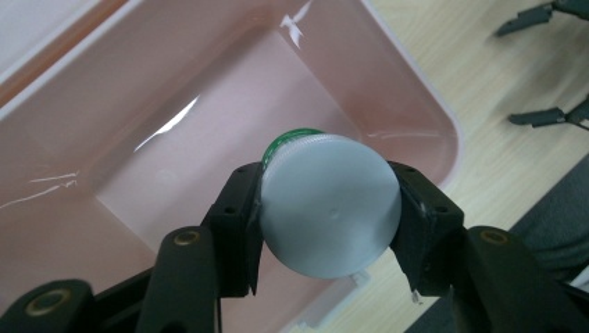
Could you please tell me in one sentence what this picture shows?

A black gripper is holding an object with a round, pale cap above an open pink bin on a light wood-look surface.

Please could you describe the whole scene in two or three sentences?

Two dark gripper fingers hold an object with a round, whitish top and a bit of green showing at its edge. Beneath it is an empty-looking pink plastic bin on a pale wood-grain surface. Some black mechanical-looking parts and a dark grey area can be seen on the right.

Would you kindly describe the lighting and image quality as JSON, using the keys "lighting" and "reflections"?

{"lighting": "fairly dim and soft", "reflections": "bright glints on the glossy pink plastic"}

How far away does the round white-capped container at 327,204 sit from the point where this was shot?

0.087 meters

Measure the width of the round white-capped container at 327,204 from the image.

0.043 meters

